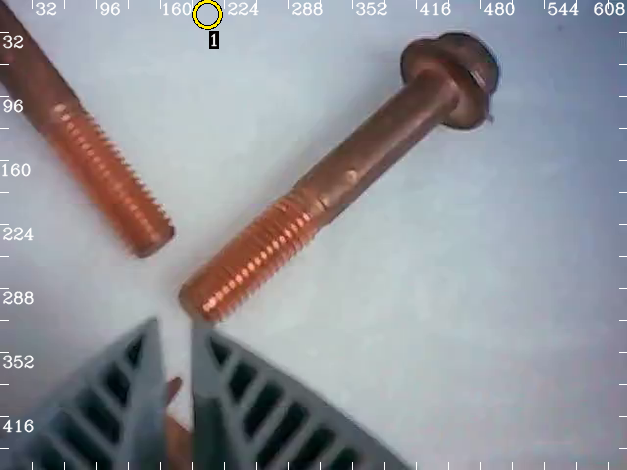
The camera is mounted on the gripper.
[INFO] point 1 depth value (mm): 151
